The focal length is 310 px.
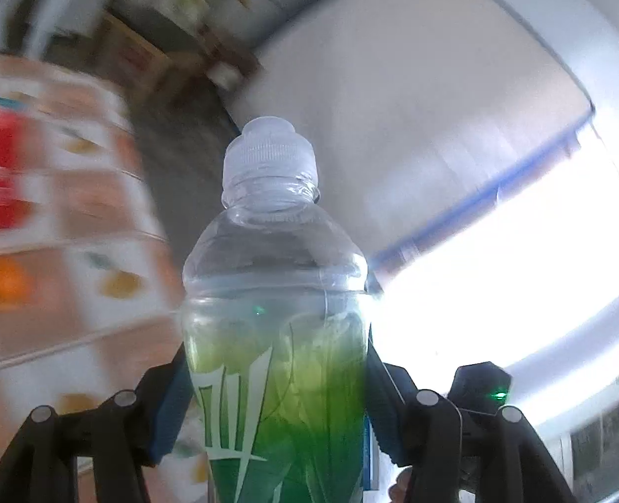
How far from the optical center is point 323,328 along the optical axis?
0.277 ft

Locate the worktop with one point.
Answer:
[29,305]

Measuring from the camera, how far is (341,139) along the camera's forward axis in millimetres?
1500

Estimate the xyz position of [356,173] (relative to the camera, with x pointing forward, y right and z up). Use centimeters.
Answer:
(148.8, 24.1, 39.0)

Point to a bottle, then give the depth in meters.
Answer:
[276, 355], 0.080 meters

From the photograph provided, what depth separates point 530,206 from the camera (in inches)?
66.18

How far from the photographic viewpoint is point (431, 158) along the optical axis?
53.02 inches

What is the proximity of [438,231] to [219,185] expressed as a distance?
104.6 centimetres

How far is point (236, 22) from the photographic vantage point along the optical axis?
1437 mm

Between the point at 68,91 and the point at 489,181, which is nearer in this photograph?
the point at 68,91

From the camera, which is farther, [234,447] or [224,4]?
[224,4]

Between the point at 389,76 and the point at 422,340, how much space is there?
1.998m

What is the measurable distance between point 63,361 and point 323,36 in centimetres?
190.9

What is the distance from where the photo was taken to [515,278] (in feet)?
6.318

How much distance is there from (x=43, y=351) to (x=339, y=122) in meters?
1.577

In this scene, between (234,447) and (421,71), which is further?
(421,71)

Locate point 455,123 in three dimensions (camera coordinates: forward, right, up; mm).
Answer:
(1279, 720, 621)

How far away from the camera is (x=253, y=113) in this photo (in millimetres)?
1680

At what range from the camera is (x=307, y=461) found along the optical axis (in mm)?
74

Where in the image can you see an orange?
(3, 277)
